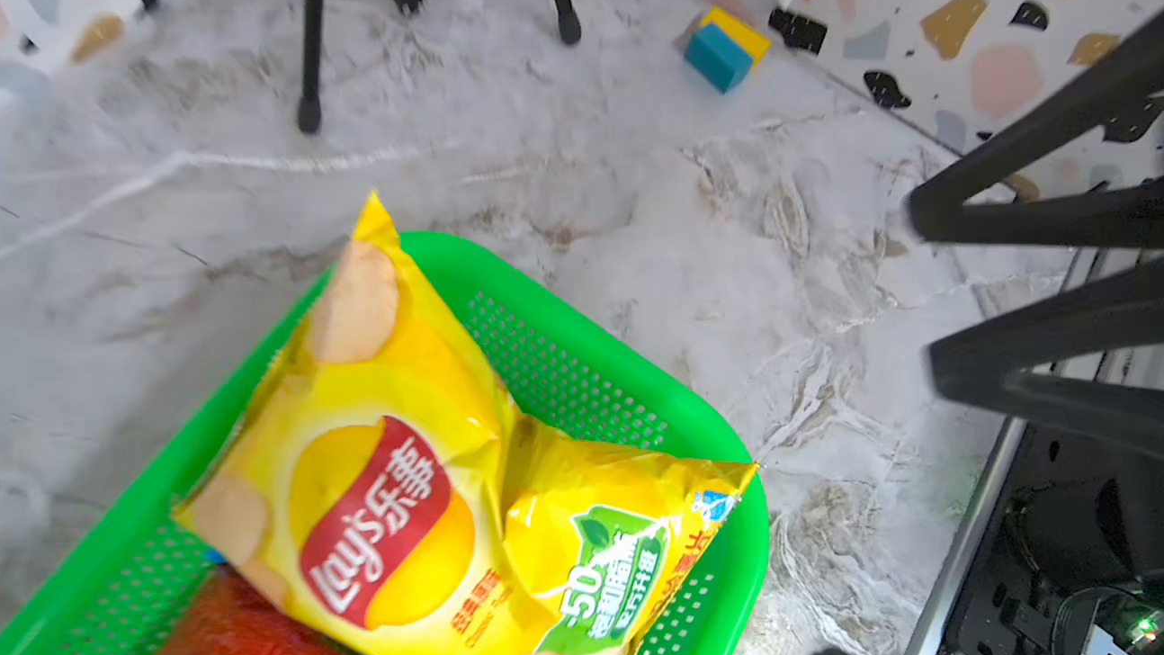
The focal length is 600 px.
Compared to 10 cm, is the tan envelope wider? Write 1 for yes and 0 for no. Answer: tan envelope not found
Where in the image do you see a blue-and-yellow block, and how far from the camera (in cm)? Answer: <727, 49>, 49.9 cm
